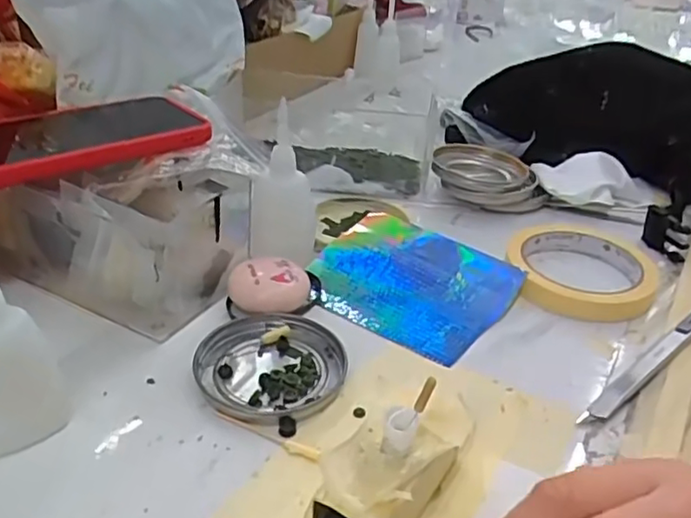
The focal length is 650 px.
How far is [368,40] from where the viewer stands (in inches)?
33.47

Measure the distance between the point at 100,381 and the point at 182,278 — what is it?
0.07m

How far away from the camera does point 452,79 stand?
1.11 metres

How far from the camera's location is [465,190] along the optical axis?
0.51 meters

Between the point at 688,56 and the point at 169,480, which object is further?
the point at 688,56

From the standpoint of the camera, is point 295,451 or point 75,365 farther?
point 75,365

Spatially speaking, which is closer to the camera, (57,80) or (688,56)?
(57,80)

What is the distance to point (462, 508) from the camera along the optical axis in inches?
11.11

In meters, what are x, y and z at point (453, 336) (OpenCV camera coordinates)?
(0.064, 0.046, 0.385)

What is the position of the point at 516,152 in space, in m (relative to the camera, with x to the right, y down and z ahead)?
(0.146, -0.091, 0.554)

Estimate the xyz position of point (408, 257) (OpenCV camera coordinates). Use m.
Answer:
(0.042, -0.001, 0.438)

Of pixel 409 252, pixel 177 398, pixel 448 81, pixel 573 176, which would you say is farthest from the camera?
pixel 448 81

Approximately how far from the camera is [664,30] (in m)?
1.40

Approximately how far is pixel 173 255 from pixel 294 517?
0.16 m

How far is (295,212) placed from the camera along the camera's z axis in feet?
1.43

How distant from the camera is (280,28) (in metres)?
0.69

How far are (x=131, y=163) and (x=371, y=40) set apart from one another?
1.772 feet

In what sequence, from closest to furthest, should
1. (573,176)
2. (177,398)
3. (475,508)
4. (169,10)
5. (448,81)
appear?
(475,508)
(177,398)
(169,10)
(573,176)
(448,81)

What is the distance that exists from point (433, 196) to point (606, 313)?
179 mm

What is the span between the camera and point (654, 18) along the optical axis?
138.4cm

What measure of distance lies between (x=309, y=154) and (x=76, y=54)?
0.22m

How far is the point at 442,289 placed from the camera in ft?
1.37

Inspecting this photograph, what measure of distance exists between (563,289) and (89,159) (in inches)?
11.91
